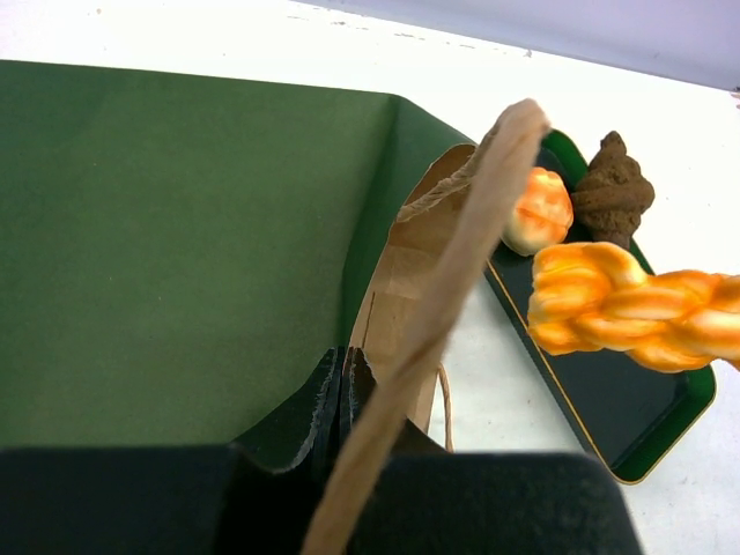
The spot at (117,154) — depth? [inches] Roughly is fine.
8 in
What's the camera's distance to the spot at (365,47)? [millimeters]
437 mm
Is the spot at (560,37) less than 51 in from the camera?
yes
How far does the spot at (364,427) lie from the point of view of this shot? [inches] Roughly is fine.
3 in
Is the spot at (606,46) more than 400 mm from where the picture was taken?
yes
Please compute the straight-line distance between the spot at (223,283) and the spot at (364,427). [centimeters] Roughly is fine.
12 cm
